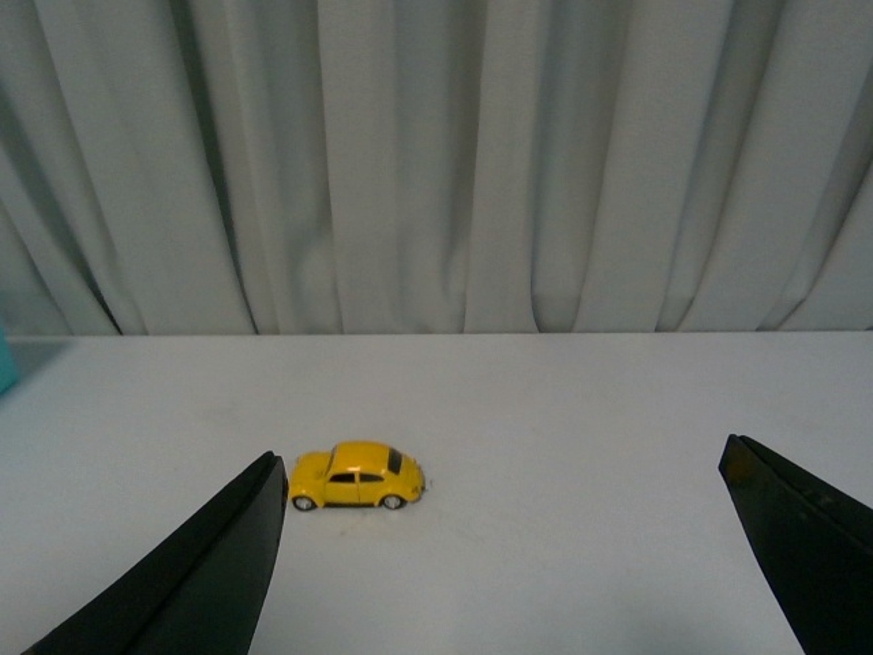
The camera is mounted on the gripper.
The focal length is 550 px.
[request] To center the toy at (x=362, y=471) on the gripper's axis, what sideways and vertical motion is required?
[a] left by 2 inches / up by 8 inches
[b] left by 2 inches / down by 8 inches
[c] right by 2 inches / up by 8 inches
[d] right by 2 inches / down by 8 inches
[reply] [b] left by 2 inches / down by 8 inches
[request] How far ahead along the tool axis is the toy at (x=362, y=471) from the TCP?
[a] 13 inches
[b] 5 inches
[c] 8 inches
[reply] [c] 8 inches
